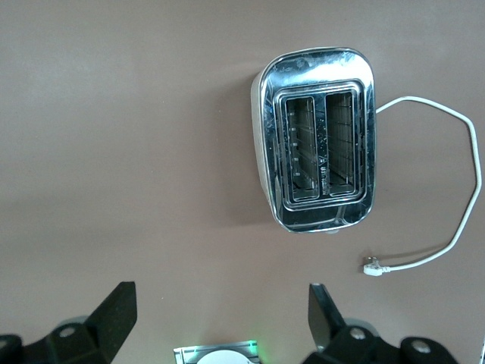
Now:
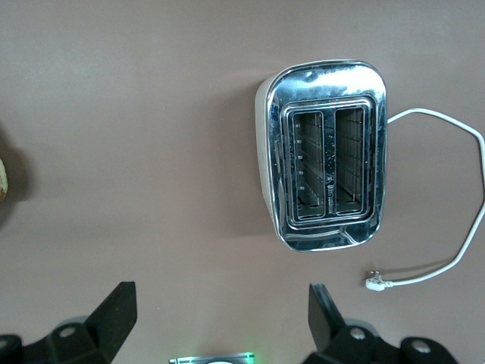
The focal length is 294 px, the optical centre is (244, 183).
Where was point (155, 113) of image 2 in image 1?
[155, 107]
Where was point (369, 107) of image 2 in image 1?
[357, 91]
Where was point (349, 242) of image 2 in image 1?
[344, 222]
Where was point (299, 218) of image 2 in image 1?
[295, 200]
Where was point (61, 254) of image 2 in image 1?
[67, 246]
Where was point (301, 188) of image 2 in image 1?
[297, 174]
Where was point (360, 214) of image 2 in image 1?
[353, 195]
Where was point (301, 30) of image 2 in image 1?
[293, 24]
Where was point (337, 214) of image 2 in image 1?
[331, 196]
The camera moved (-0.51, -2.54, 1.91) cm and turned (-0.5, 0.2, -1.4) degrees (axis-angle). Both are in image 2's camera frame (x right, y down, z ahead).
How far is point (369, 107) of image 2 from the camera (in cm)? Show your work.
Match in image 1: (357, 91)
Lens distortion: small
Corrected for the turn = (357, 91) rotated by (0.5, -0.2, 1.4) degrees = (358, 91)
Disparity in y = 91 - 107 = -16 px
Pixels from centre = 91 - 183 = -92 px
Depth = (focal length * move down - pixels from centre * move ahead) / disparity = (294 * (-2.54) - (-92) * 1.91) / (-16) = (-746.76 - (-175.72)) / (-16) = -571.04 / (-16) = 35.7 cm
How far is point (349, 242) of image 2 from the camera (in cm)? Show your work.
Match in image 1: (344, 222)
Lens distortion: small
Corrected for the turn = (344, 222) rotated by (0.5, -0.2, 1.4) degrees = (342, 222)
Disparity in y = 222 - 242 = -20 px
Pixels from centre = 222 - 183 = 39 px
Depth = (focal length * move down - pixels from centre * move ahead) / disparity = (294 * (-2.54) - 39 * 1.91) / (-20) = (-746.76 - 74.49) / (-20) = -821.25 / (-20) = 41.1 cm
